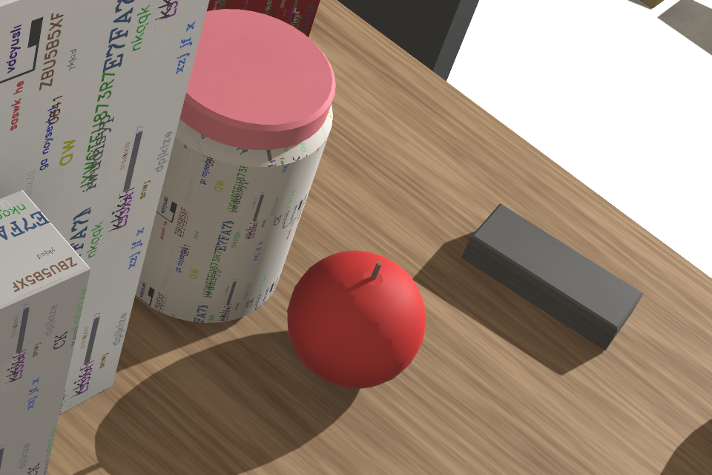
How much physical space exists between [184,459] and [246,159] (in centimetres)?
13.7

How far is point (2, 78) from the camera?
1.680ft

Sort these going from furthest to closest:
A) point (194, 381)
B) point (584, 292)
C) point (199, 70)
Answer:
point (584, 292) > point (194, 381) > point (199, 70)

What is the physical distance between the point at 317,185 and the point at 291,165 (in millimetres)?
156

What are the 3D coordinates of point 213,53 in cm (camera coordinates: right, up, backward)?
(-6.1, 7.9, -69.4)

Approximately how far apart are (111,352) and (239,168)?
0.326 feet

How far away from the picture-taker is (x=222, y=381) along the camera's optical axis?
743mm

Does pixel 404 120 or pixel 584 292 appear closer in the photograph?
pixel 584 292

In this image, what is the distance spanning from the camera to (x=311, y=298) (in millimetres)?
727

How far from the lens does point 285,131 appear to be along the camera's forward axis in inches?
26.64

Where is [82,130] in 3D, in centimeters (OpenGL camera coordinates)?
(-9.6, 3.7, -56.5)

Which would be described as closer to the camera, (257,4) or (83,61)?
(83,61)

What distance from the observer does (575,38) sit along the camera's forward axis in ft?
7.542

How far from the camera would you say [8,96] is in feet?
1.708

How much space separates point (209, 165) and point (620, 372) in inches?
10.04

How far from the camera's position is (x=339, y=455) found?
732mm

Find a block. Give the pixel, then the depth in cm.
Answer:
[552, 276], 82.0 cm

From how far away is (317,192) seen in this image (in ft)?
2.766
